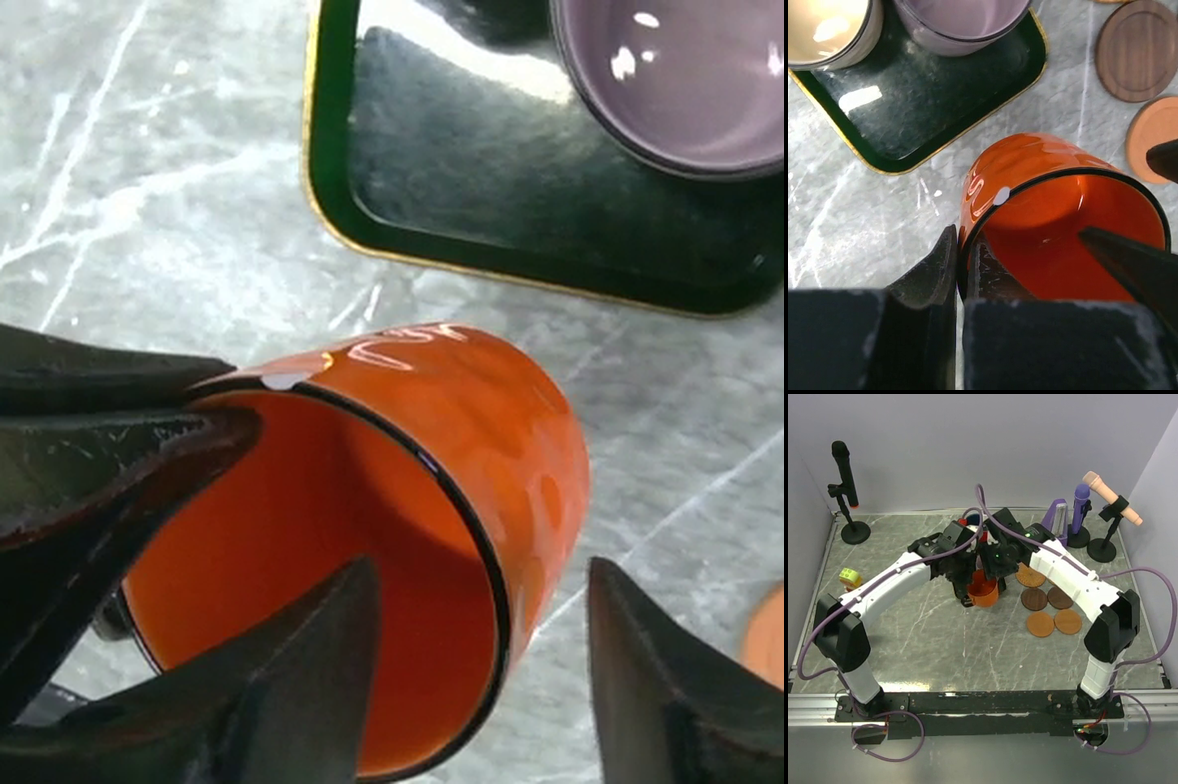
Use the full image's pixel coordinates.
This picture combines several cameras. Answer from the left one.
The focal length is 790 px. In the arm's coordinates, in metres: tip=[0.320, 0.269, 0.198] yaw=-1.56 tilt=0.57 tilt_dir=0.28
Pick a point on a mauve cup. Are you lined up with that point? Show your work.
Mauve cup: pixel (733, 70)
Spot straight below the gripper: (577, 376)
Gap right in the image ≈ 0.052 m
Gap up in the image ≈ 0.109 m
Image right, in the arm's axes = (cos(yaw), sin(yaw)) = (cos(-1.56), sin(-1.56)) = (0.011, -1.000)
Image up, in the arm's axes = (-sin(yaw), cos(yaw)) = (1.000, 0.011)
Move = gap right * image right + gap up * image up = 0.052 * (0.011, -1.000) + 0.109 * (1.000, 0.011) = (0.110, -0.051) m
Target = tip + move = (0.320, 0.269) + (0.110, -0.051) = (0.430, 0.218) m
Length of the move = sqrt(0.110^2 + (-0.051)^2) = 0.121 m
Lined up (within 0.02 m)? 0.121 >= 0.02, so no
